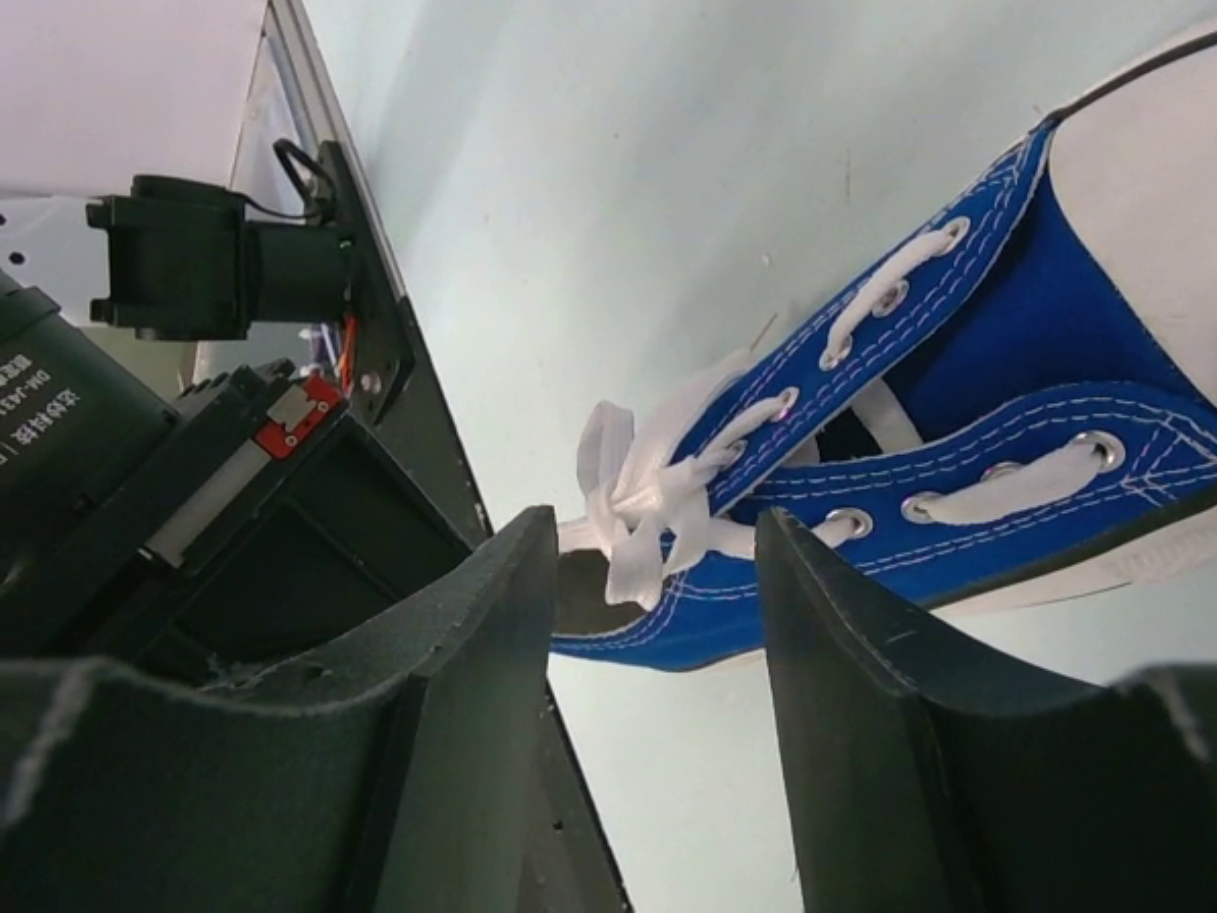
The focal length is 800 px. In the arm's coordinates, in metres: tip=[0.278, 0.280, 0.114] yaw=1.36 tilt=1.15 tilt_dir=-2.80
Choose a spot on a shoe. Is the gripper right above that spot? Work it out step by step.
Shoe: pixel (1044, 408)
Where the gripper would land: (939, 491)
Error right in the picture ≈ 0.050 m
Error up in the picture ≈ 0.020 m
Picture right, in the arm's axes = (cos(yaw), sin(yaw)) = (cos(1.36), sin(1.36)) = (0.209, 0.978)
Picture up, in the arm's axes = (-sin(yaw), cos(yaw)) = (-0.978, 0.209)
Move = error right * picture right + error up * picture up = 0.050 * (0.209, 0.978) + 0.020 * (-0.978, 0.209) = (-0.009, 0.053) m
Target = tip + move = (0.278, 0.280) + (-0.009, 0.053) = (0.269, 0.333) m
Length of the move = sqrt((-0.009)^2 + 0.053^2) = 0.054 m
Lined up (within 0.02 m)? 0.054 >= 0.02, so no
